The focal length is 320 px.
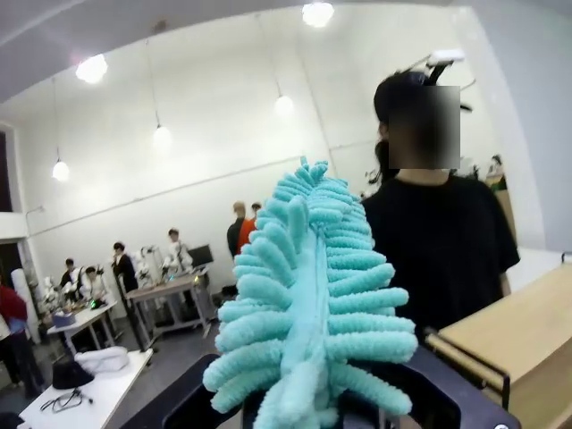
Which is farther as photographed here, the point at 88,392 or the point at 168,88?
the point at 168,88

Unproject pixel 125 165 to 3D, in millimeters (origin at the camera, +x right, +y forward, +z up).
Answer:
(-3060, 5572, 1021)

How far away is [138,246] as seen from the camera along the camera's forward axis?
5.735 m

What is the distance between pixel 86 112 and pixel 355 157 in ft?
17.792

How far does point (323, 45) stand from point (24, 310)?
21.669ft

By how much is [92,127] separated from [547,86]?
6.846 meters

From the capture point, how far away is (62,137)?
5305 millimetres

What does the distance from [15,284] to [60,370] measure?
5389mm

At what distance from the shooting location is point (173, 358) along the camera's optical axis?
11.790 feet

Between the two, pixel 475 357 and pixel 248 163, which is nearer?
pixel 475 357

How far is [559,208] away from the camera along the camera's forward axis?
5.238 feet

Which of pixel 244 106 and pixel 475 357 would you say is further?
pixel 244 106

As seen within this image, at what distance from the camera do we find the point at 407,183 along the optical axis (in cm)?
73.1

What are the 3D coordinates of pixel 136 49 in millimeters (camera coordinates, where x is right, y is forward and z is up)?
(-2986, 5321, 3369)

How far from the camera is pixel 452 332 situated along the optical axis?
451 mm

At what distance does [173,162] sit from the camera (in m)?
5.681

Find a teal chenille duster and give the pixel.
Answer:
(308,296)

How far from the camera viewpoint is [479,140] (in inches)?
101.04
